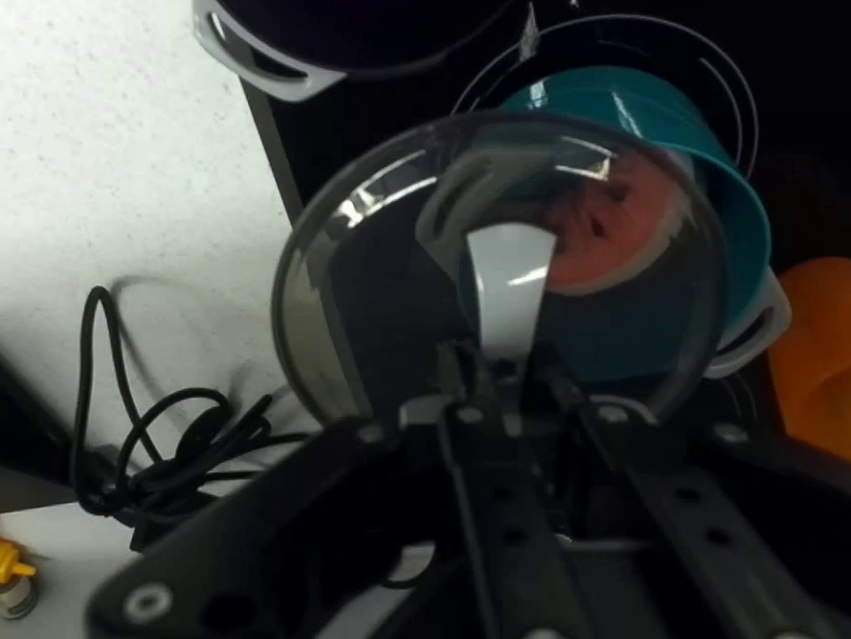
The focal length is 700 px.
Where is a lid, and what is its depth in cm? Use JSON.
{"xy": [391, 259], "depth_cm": 15.9}
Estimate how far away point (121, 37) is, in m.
0.317
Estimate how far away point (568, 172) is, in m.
0.144
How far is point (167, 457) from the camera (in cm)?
50.7
